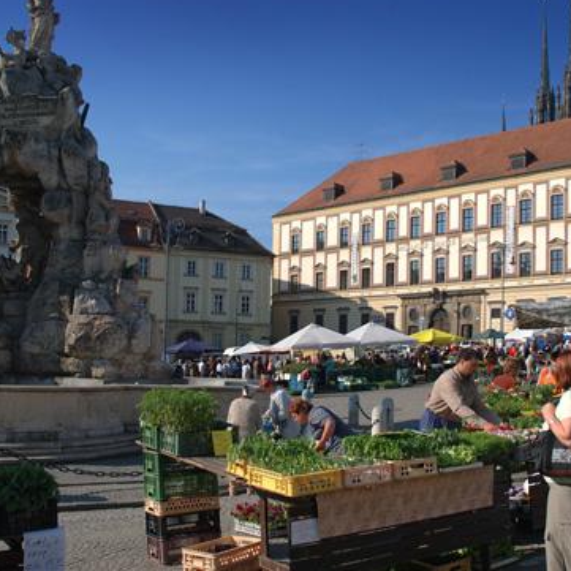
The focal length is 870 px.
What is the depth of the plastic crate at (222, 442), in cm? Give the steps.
Edges: (222, 429), (222, 456)
True size: about 21.1 cm
Size in pixels = 456 - 429 = 27 px
Distance from the camera = focal length * true size / size in pixels = 870 * 21.1 / 27 = 679.9 cm
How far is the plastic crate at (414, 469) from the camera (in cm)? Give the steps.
Edges: (392, 471), (438, 465)
True size: about 30.5 cm
Size in pixels = sqrt((438 - 392)^2 + (471 - 465)^2) = 46 px
Distance from the camera = focal length * true size / size in pixels = 870 * 30.5 / 46 = 576.8 cm
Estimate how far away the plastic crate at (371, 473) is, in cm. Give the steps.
Edges: (343, 477), (392, 471)
True size: about 31.4 cm
Size in pixels = sqrt((392 - 343)^2 + (477 - 471)^2) = 49 px
Distance from the camera = focal length * true size / size in pixels = 870 * 31.4 / 49 = 557.5 cm
